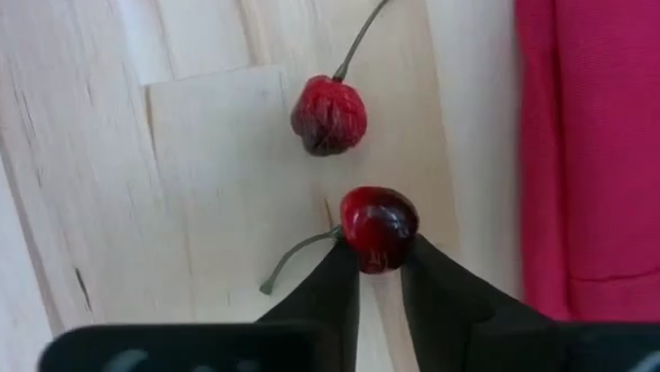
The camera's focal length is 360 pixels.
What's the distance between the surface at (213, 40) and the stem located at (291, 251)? about 6.6 cm
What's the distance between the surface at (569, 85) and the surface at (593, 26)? about 1.6 cm
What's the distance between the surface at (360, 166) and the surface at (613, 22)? about 7.7 cm
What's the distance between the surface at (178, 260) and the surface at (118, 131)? about 4.2 cm
